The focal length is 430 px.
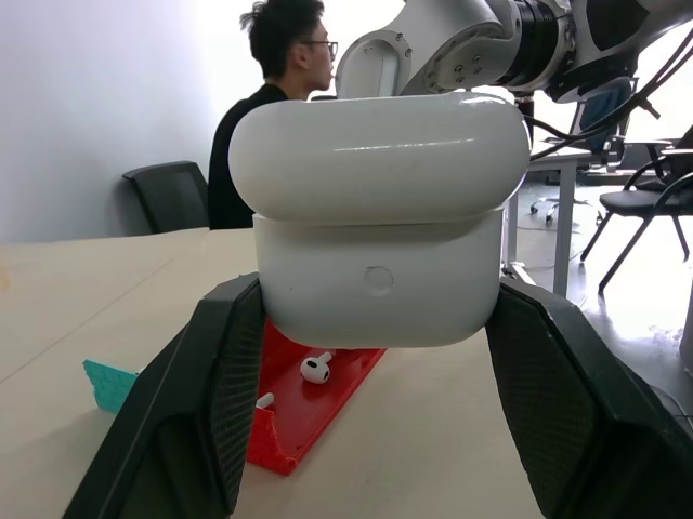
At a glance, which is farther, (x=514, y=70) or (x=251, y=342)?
(x=514, y=70)

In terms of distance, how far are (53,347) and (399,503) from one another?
0.352m

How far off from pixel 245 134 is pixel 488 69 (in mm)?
265

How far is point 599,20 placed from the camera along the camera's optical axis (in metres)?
0.269

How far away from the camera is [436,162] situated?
7.3 centimetres

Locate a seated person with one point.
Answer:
(271, 97)

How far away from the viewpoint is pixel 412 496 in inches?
7.58

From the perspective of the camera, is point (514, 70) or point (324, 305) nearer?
point (324, 305)

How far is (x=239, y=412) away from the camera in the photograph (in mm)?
73

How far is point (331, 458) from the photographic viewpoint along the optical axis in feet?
0.729

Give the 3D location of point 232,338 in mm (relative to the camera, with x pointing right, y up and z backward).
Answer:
(-19, -13, -72)

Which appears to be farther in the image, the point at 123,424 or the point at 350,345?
the point at 350,345

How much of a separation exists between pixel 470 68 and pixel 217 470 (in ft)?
0.962

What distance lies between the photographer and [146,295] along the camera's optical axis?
0.496m

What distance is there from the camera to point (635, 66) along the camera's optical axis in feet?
0.942

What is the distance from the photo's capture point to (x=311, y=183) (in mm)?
75

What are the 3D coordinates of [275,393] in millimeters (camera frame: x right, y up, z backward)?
(-46, -86, -278)

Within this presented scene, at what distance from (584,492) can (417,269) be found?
4.4 centimetres
